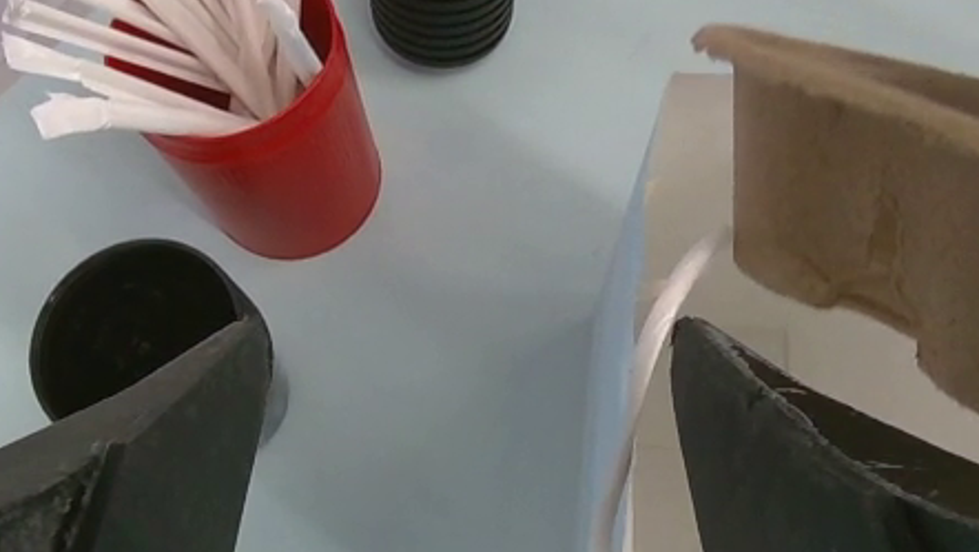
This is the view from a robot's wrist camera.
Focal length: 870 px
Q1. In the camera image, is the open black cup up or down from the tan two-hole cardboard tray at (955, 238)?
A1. Down

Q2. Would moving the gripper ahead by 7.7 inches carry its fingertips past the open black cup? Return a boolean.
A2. True

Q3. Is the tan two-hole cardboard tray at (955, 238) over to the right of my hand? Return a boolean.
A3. True

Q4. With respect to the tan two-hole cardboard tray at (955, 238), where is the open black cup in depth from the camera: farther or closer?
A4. Farther

